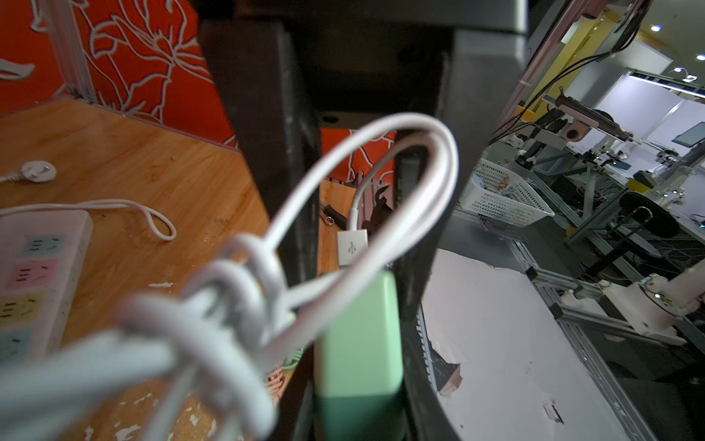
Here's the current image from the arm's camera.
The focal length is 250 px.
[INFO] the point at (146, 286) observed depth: 34 cm
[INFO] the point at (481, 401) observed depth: 39 cm
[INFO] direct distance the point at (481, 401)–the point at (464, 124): 47 cm
